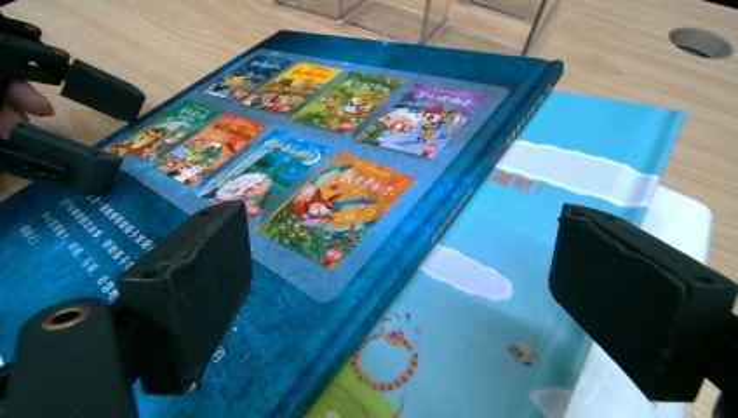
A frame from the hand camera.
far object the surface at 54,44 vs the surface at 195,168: the surface at 54,44
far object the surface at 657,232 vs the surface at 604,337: the surface at 657,232
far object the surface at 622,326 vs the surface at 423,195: the surface at 423,195
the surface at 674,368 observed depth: 0.065 m
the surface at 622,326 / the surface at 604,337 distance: 0.006 m
